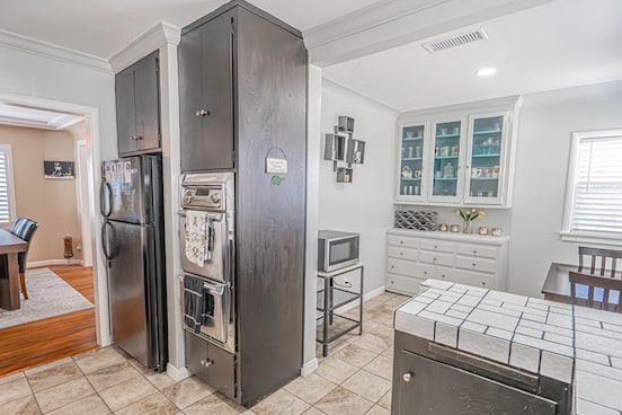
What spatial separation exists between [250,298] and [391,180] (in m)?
3.11

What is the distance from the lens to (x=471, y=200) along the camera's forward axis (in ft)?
13.2

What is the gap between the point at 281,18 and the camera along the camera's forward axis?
6.88ft

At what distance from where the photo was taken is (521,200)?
3.89m

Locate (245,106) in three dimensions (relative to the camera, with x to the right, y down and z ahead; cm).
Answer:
(-40, -60, 195)

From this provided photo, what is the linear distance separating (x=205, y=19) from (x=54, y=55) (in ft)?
4.68

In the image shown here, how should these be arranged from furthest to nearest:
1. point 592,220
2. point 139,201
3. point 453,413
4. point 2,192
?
point 2,192 > point 592,220 > point 139,201 > point 453,413

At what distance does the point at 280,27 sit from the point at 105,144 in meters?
1.88

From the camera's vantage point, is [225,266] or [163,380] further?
[163,380]

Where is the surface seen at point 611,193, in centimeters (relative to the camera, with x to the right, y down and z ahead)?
(310, -14, 336)

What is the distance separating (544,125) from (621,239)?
1415 mm

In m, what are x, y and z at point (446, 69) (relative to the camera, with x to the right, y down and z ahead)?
(1.20, -1.22, 2.91)

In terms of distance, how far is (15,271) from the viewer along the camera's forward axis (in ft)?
11.9

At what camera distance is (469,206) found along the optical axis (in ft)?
13.5

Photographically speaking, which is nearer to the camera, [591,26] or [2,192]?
[591,26]

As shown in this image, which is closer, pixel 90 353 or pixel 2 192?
pixel 90 353

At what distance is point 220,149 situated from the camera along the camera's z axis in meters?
2.03

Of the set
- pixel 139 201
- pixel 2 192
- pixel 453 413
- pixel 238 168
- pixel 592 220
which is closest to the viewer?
pixel 453 413

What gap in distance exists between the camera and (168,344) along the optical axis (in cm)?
245

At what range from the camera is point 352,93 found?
11.9ft

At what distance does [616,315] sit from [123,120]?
11.3 feet

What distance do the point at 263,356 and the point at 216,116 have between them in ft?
5.28

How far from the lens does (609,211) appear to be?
337 cm
